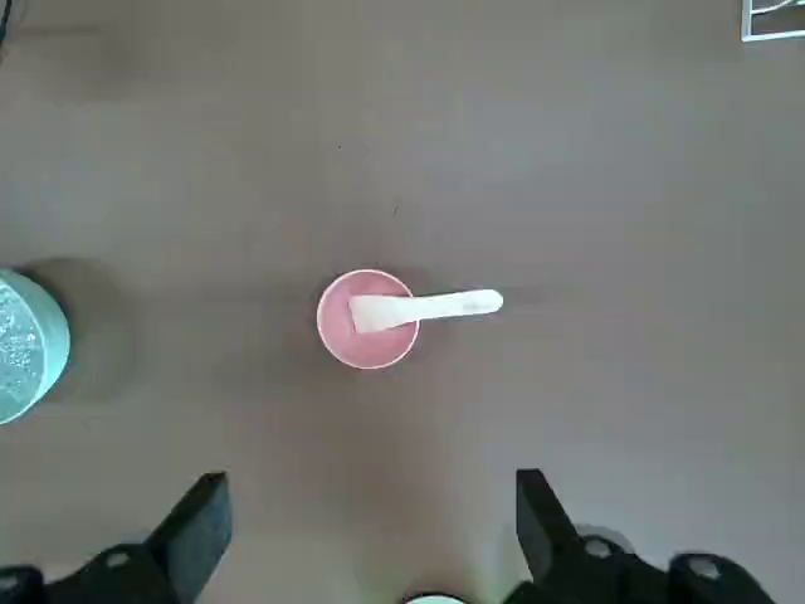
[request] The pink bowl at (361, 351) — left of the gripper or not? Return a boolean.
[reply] True
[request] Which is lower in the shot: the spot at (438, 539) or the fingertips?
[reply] The spot at (438, 539)
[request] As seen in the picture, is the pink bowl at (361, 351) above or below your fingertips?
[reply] Above
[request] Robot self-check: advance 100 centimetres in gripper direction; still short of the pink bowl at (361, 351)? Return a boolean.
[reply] False
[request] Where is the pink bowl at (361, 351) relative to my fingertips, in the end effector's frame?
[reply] 4.5 centimetres left, 5.4 centimetres down and 43.7 centimetres forward
